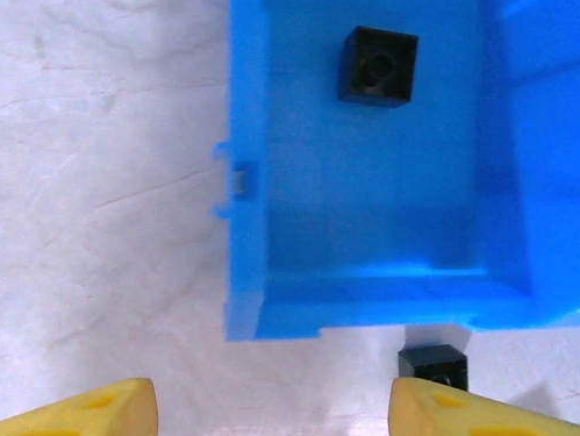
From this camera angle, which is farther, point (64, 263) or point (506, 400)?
point (506, 400)

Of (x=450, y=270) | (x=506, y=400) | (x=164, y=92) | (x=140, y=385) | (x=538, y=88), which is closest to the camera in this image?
(x=140, y=385)

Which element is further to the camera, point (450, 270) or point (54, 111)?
point (450, 270)

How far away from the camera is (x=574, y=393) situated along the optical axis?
0.932 feet

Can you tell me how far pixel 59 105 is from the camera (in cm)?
22.1

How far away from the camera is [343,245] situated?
247 mm

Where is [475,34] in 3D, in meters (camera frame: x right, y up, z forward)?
(0.099, 0.098, 0.249)

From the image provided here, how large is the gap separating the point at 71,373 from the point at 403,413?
20.6 centimetres

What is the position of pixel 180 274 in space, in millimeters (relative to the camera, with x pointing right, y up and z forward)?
(-58, -30, 238)

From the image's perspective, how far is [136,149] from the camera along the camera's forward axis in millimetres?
229

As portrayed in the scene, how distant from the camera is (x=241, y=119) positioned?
127 millimetres

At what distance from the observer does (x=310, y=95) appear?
238mm

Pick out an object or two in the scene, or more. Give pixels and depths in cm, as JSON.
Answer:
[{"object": "blue tray", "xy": [248, 242], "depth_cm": 13.0}, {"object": "table", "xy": [55, 183], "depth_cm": 22.4}]

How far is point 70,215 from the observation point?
0.226 meters

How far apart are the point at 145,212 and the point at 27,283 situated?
7.0cm

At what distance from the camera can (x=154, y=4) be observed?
225mm

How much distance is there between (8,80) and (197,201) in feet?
0.355
